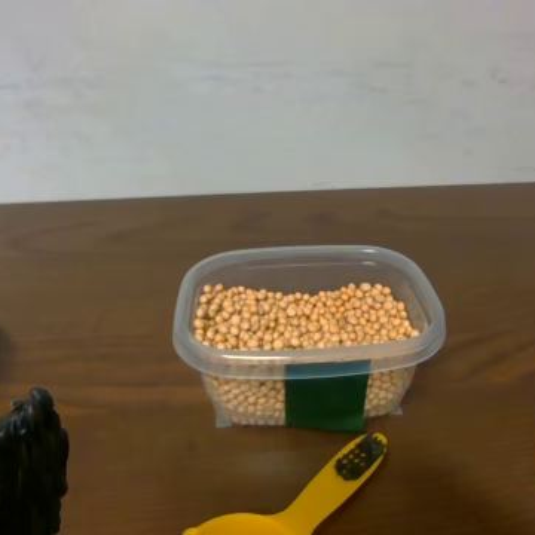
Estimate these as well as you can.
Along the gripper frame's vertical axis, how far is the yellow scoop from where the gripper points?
down 139 millimetres
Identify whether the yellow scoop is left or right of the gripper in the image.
right
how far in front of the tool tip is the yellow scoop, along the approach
115 millimetres
